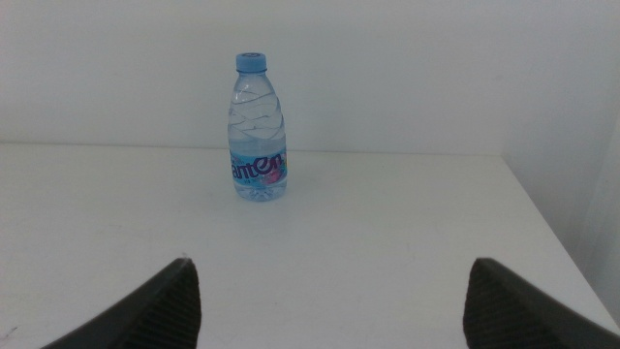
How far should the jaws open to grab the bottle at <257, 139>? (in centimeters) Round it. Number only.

6

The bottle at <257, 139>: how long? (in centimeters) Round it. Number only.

17

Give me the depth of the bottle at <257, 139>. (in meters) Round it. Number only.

0.48

